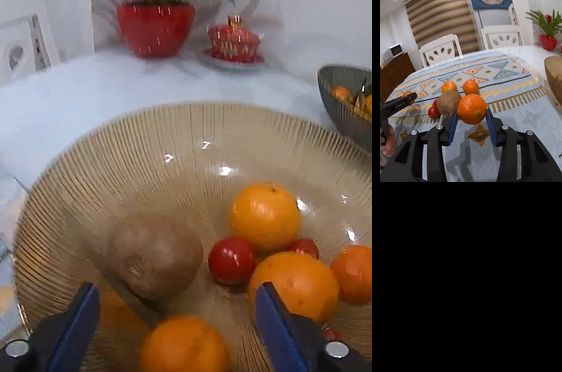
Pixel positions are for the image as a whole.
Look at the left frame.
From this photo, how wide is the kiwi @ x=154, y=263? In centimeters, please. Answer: Close to 5.9 cm.
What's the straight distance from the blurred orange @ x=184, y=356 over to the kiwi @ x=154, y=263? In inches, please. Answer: roughly 2.5 in
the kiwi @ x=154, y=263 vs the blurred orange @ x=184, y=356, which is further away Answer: The kiwi sits farther back.
